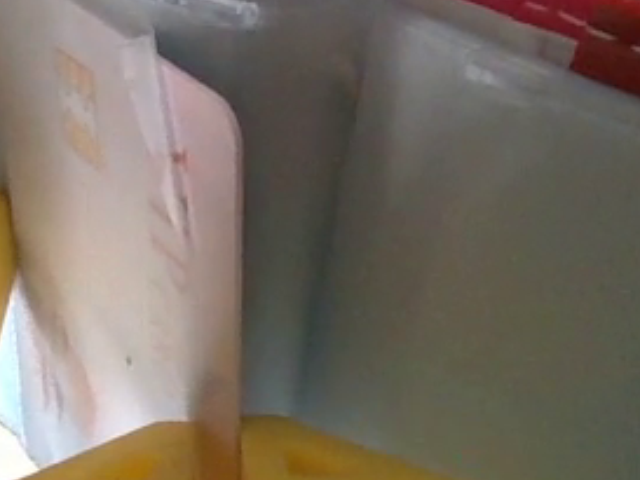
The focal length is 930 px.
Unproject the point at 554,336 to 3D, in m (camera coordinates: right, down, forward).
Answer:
(0.019, 0.008, 0.082)

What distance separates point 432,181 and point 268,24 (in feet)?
0.064

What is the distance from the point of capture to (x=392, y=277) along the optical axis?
89 millimetres

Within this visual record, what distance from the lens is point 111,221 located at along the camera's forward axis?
0.100 metres

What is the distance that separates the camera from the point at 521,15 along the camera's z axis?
73mm

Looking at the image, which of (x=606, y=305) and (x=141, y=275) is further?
(x=141, y=275)

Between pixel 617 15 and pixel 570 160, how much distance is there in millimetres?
12

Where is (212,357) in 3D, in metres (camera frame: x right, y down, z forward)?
(-0.011, 0.011, 0.093)

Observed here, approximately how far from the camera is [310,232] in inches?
3.58

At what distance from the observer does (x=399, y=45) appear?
7.7 cm

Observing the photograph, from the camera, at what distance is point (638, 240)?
0.241 ft

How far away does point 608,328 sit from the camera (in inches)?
3.09

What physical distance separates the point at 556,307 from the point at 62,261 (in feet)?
0.199

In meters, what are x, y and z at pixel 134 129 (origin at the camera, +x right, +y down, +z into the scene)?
(-0.018, -0.011, 0.090)

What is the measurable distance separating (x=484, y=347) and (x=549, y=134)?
0.022 m

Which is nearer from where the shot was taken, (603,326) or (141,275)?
(603,326)

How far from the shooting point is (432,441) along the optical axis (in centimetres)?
9.6

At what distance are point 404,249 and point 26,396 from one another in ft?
0.267

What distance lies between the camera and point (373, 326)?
9.4 centimetres
